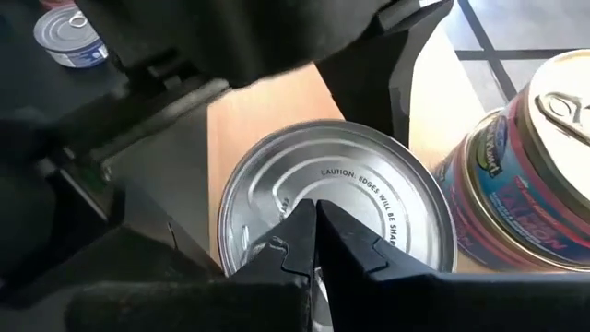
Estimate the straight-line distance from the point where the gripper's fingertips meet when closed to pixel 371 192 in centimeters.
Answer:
2.3

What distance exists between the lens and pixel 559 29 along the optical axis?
158.4 centimetres

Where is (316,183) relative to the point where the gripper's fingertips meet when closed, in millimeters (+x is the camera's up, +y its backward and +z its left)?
(12, -11, 2)

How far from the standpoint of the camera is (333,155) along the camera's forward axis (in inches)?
4.81

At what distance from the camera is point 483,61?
1.48 meters

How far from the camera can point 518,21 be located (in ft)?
5.23

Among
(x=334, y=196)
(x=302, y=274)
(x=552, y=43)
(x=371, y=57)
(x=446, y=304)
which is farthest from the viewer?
(x=552, y=43)

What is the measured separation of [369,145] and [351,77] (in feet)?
0.10

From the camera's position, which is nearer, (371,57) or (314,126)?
(371,57)

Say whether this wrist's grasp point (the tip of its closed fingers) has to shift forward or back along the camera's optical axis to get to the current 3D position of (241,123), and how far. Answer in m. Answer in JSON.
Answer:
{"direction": "forward", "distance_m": 0.078}

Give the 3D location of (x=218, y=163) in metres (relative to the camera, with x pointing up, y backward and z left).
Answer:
(0.001, -0.179, 0.045)

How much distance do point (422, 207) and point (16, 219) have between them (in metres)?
0.12

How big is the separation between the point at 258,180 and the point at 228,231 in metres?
0.02

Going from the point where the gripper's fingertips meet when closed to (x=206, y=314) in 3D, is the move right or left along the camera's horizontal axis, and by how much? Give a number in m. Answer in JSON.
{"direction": "left", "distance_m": 0.021}

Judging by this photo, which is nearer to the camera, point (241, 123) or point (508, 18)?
point (241, 123)

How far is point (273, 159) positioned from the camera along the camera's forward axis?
0.12 meters

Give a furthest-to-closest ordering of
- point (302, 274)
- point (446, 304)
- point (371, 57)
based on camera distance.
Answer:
point (371, 57), point (302, 274), point (446, 304)

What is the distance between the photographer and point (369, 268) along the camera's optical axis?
0.06m

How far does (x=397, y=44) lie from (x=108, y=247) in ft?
0.34

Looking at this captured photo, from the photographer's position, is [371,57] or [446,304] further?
[371,57]

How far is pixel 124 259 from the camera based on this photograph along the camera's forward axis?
3.23 inches

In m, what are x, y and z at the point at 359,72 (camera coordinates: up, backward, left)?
(0.032, -0.103, -0.022)

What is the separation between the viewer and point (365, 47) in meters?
0.10

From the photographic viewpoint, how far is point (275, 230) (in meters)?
0.08

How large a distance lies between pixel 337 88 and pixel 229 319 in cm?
9.5

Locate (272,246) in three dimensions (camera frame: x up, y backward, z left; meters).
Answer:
(-0.019, -0.070, 0.005)
